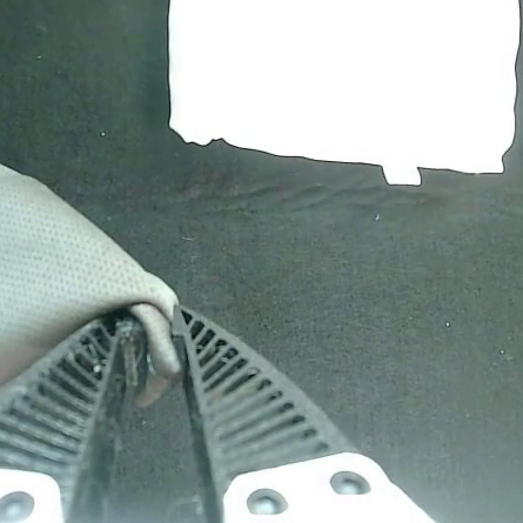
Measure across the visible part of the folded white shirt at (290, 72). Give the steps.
Physical span ~ 18.6 cm
Edges: (168, 72), (515, 72)
Span in the image = 515 - 168 = 347 px
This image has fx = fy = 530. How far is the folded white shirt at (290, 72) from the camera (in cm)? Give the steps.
Distance from the camera = focal length * physical span / span in the image = 530 * 18.6 / 347 = 28.4 cm
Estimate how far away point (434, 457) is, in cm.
25.4
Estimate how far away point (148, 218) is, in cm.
24.7
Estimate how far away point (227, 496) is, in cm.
7.5
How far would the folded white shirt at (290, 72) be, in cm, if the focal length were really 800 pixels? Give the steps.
Distance from the camera = focal length * physical span / span in the image = 800 * 18.6 / 347 = 42.9 cm
